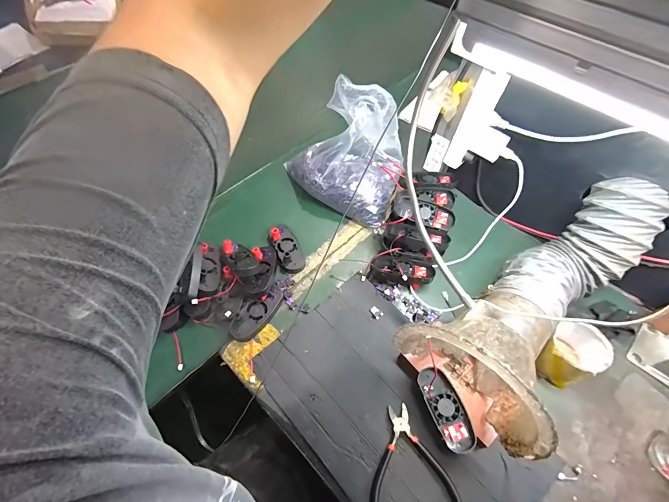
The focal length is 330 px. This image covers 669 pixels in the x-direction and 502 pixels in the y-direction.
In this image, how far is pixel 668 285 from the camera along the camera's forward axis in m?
0.563

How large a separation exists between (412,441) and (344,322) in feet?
0.672

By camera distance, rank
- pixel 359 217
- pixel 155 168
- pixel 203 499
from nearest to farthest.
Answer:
pixel 155 168, pixel 203 499, pixel 359 217

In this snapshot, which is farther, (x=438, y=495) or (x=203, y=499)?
(x=438, y=495)

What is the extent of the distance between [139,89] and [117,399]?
0.462 feet

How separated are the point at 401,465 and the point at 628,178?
1.771 ft

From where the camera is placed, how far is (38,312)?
11.2cm

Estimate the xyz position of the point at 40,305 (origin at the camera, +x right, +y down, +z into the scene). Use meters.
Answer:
(-0.106, 0.020, 0.113)

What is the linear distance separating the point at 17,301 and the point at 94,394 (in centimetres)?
4.5

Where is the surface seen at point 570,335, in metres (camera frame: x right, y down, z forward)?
(0.383, 0.139, 0.554)

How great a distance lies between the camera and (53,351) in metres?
0.112

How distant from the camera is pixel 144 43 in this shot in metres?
0.163

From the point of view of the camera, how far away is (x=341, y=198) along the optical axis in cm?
67.6

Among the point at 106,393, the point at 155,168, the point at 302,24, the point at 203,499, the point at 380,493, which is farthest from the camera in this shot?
the point at 380,493

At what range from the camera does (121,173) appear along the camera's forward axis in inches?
5.69

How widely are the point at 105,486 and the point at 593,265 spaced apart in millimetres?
650

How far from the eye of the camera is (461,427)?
471mm

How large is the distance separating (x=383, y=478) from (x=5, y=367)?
1.591ft

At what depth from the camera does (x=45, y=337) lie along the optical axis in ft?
0.362

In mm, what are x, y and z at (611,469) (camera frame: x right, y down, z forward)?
(395, 312, 483)

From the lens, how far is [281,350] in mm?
548

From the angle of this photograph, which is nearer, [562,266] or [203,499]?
[203,499]

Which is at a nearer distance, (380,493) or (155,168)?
(155,168)
